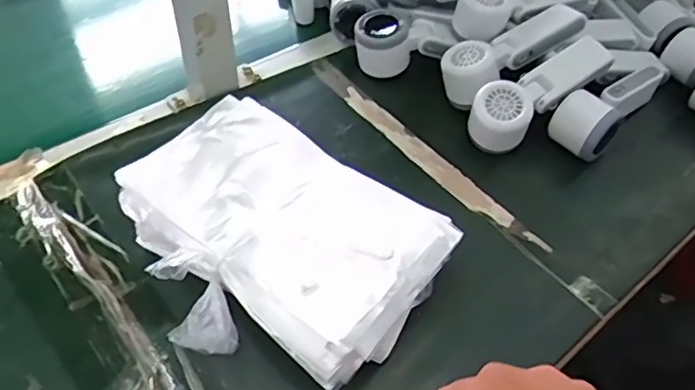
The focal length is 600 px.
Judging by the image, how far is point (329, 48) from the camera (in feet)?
2.32

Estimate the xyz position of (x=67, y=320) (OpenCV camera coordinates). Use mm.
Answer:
(-212, 95, 464)

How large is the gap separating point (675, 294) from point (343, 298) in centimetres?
118.9

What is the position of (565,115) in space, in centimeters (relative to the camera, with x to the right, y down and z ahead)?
(22.0, -8.0, 59.2)

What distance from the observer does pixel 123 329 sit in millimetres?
457

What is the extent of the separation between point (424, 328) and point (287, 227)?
17.9 cm

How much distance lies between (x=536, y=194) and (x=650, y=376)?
93.3cm

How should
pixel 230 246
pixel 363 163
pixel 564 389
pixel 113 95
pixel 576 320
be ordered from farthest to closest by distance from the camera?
pixel 113 95 > pixel 363 163 > pixel 576 320 > pixel 230 246 > pixel 564 389

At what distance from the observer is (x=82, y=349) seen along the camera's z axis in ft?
1.48

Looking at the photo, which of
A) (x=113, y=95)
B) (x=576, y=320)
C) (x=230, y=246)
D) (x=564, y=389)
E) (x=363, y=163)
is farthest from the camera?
(x=113, y=95)

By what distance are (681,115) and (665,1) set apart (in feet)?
0.56

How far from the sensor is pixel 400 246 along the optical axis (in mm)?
452

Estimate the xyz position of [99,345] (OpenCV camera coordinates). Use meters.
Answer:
(-0.183, 0.111, 0.452)

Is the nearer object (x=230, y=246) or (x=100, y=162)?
(x=230, y=246)

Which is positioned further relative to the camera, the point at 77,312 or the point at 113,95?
the point at 113,95

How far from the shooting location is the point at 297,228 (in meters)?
0.45

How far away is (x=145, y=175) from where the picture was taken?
1.538 feet

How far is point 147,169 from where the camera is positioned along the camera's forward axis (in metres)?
0.47

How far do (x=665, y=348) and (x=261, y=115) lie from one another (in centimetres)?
112.1

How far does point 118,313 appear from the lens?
0.46 metres

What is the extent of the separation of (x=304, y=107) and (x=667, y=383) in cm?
109.6

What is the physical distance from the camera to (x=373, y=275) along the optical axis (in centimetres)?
43.4

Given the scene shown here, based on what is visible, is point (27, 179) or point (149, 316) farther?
point (27, 179)
